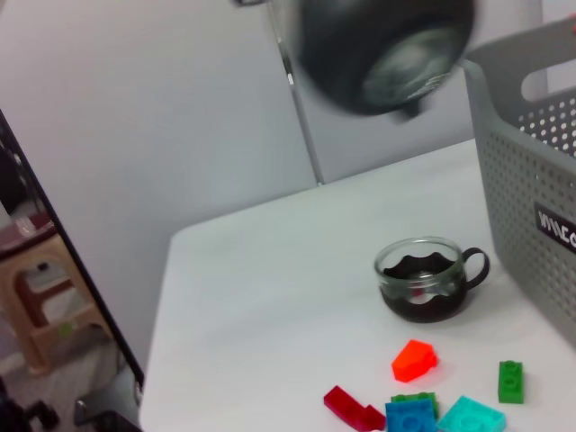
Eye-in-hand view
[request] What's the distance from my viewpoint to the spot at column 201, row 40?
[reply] around 0.707 m
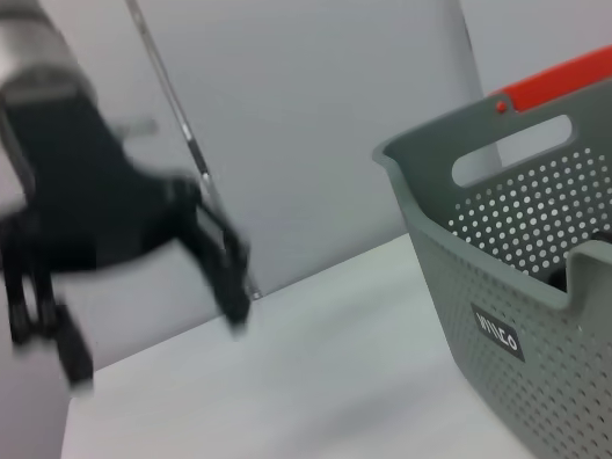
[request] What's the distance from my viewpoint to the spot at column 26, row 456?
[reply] around 0.880 m
